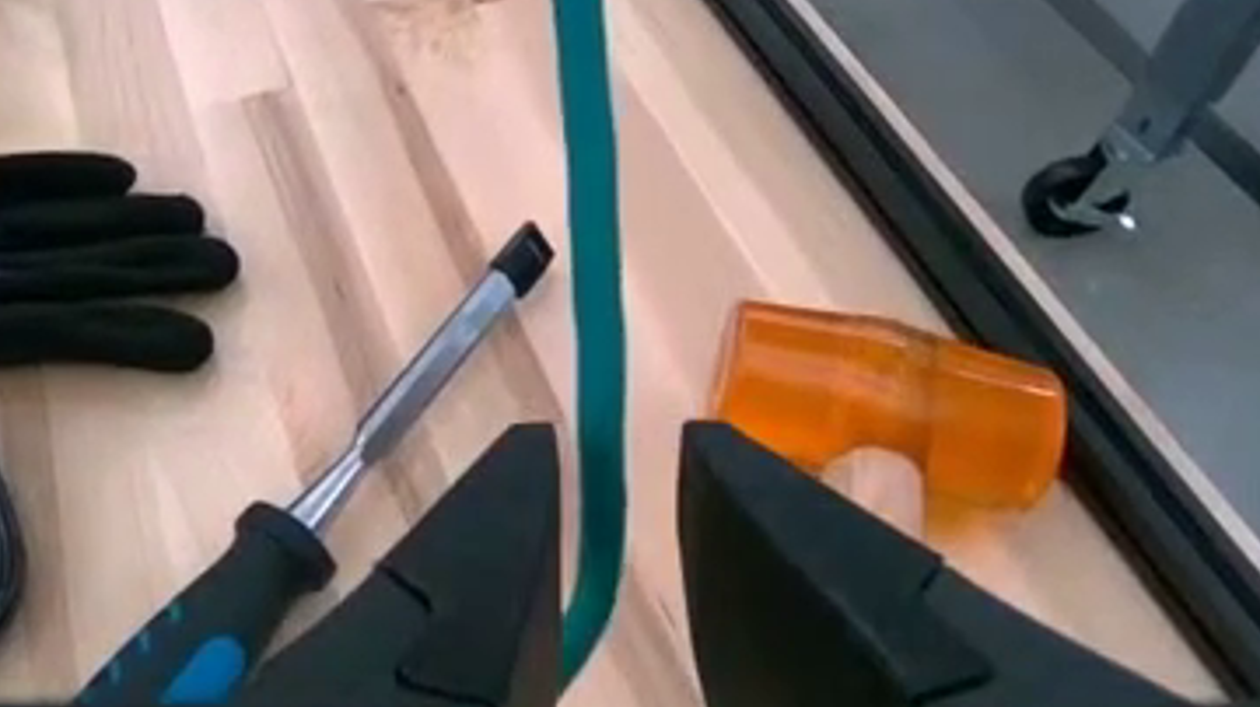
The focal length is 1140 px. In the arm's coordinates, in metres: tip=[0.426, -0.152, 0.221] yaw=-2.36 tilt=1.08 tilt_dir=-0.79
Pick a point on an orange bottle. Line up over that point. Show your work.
Orange bottle: at (838, 383)
Spot straight below the gripper: below the image
Offset right in the image ≈ 0.087 m
Offset up in the image ≈ 0.139 m
Image right, in the arm's axes = (cos(yaw), sin(yaw)) = (cos(-2.36), sin(-2.36)) = (-0.710, -0.704)
Image up, in the arm's axes = (-sin(yaw), cos(yaw)) = (0.704, -0.710)
Move = offset right * image right + offset up * image up = 0.087 * (-0.710, -0.704) + 0.139 * (0.704, -0.710) = (0.036, -0.160) m
New position = tip + move = (0.426, -0.152) + (0.036, -0.160) = (0.462, -0.312) m
Distance to move = sqrt(0.036^2 + (-0.160)^2) = 0.164 m
Lined up to begin with (within 0.02 m)? 0.164 >= 0.02, so no
